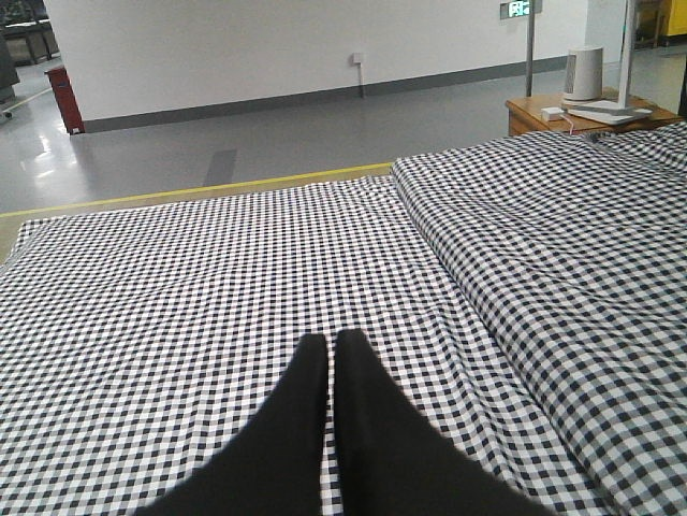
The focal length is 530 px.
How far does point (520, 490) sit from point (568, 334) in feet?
0.683

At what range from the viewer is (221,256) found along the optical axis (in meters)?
1.154

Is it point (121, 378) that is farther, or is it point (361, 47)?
point (361, 47)

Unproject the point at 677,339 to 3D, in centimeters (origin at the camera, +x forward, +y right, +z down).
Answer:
(63.9, 41.5, 12.3)

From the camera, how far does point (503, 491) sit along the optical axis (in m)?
0.061

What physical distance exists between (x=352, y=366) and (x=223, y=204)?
4.566 ft

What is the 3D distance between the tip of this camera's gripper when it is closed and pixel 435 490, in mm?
60

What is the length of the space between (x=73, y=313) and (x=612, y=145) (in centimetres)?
132.0

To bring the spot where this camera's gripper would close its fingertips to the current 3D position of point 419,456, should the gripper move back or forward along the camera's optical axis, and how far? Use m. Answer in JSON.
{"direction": "back", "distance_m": 0.050}

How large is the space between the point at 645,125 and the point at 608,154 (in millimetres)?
560

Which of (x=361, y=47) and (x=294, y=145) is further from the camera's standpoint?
(x=361, y=47)

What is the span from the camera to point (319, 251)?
113.0 centimetres

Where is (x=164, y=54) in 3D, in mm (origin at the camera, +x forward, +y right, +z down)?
(4393, -1358, -1492)

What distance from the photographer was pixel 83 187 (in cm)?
341.6

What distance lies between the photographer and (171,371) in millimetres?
823

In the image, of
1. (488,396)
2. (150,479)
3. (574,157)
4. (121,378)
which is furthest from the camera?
(574,157)

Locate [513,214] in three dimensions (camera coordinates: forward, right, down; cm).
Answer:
(103.8, 35.7, -4.2)

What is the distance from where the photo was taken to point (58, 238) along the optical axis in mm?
1356

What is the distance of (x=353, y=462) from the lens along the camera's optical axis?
0.252 feet

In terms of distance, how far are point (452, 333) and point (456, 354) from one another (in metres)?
0.060

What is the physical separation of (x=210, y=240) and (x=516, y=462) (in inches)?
32.88

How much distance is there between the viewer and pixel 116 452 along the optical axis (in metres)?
0.691

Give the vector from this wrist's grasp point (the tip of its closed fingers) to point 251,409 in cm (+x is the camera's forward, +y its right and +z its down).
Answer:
(61.3, -10.8, 20.8)

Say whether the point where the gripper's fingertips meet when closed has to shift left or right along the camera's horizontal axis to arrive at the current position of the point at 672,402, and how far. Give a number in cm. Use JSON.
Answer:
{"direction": "right", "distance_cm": 35.9}

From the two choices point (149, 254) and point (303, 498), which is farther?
point (149, 254)

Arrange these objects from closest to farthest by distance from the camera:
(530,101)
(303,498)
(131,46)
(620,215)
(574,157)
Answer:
(303,498) → (620,215) → (574,157) → (530,101) → (131,46)

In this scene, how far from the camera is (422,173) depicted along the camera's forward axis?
130.7 centimetres
